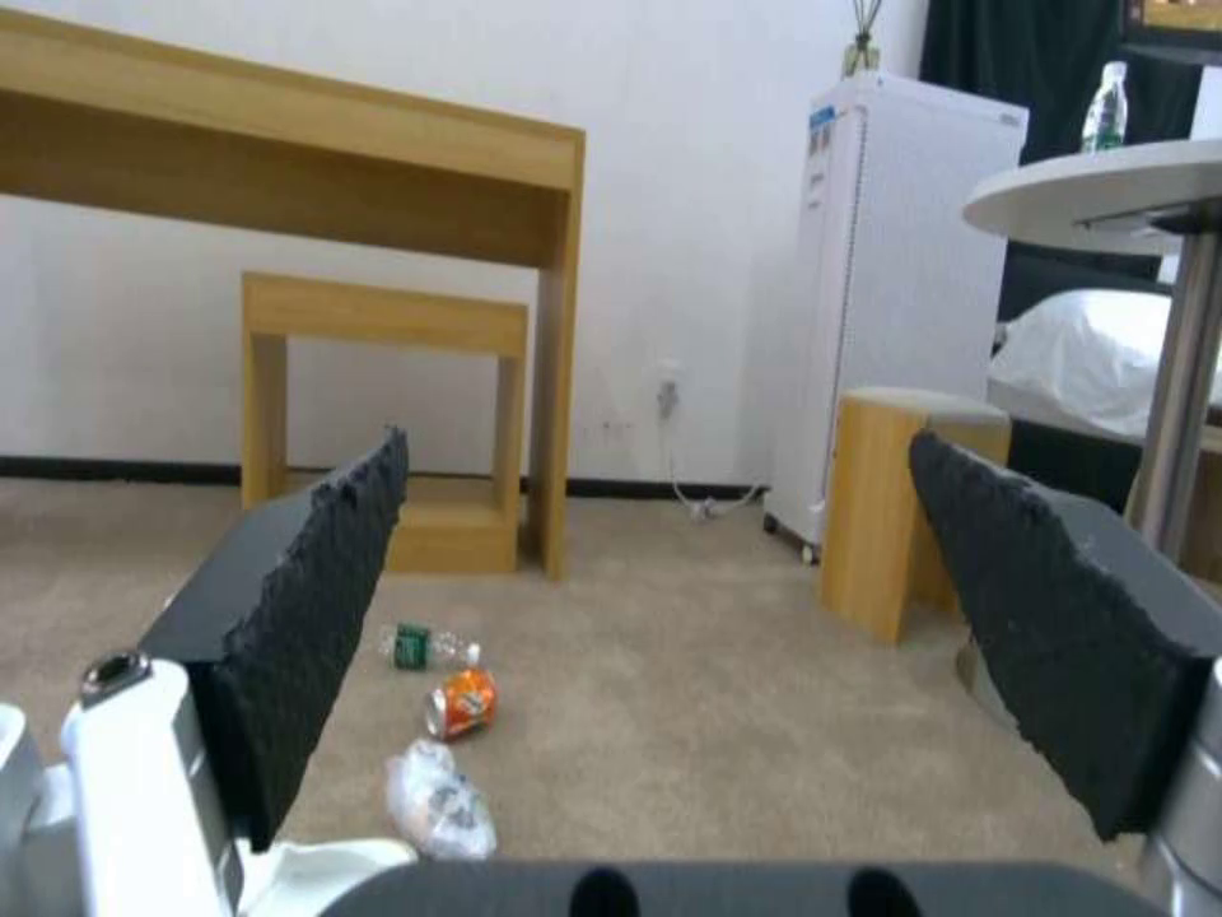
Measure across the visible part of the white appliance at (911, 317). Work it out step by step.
True size ≈ 58.0 cm
Endpoints: (795, 300), (994, 330)
Size in pixels = √((994 − 795)² + (330 − 300)²) = 201 px
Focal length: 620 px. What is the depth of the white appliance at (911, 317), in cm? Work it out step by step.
Depth = focal length × true size ÷ size in pixels = 620 × 58.0 ÷ 201 = 178.9 cm
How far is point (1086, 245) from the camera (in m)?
1.337
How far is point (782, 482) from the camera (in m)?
1.925
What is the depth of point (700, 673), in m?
1.165
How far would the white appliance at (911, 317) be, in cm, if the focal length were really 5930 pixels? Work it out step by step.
Depth = focal length × true size ÷ size in pixels = 5930 × 58.0 ÷ 201 = 1711.1 cm
